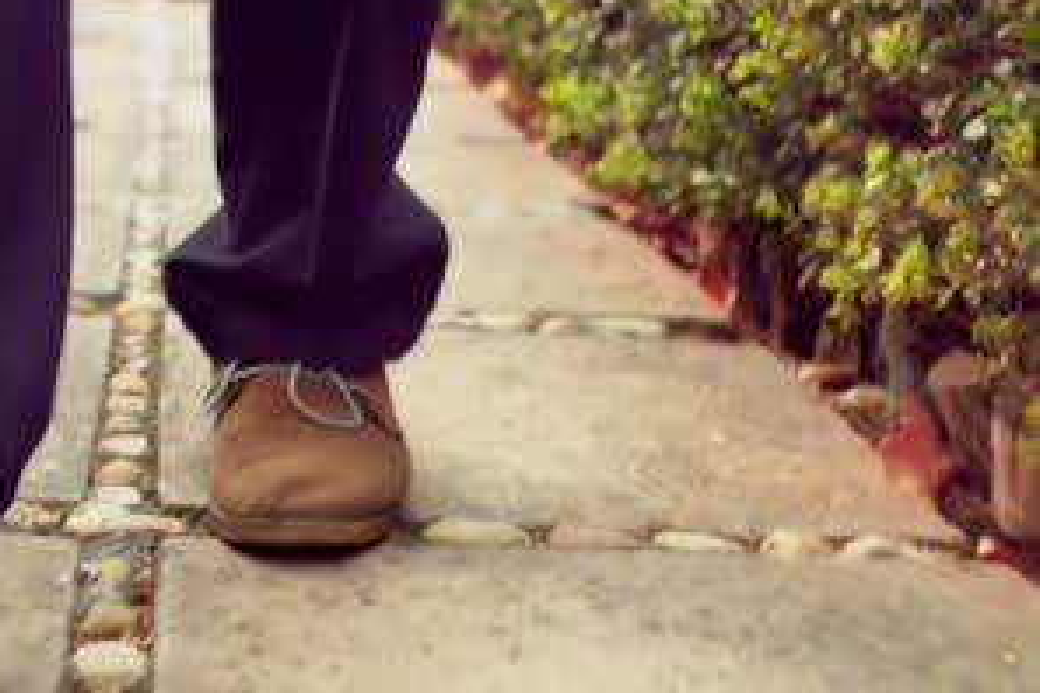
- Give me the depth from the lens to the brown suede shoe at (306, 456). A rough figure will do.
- The brown suede shoe at (306, 456) sits about 179 cm away.
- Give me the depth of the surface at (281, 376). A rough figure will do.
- The surface at (281, 376) sits about 184 cm away.
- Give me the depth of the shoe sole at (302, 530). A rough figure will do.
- The shoe sole at (302, 530) sits about 177 cm away.
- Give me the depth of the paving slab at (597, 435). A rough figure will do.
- The paving slab at (597, 435) sits about 200 cm away.
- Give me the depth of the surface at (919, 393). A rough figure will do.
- The surface at (919, 393) sits about 198 cm away.
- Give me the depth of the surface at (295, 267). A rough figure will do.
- The surface at (295, 267) sits about 181 cm away.
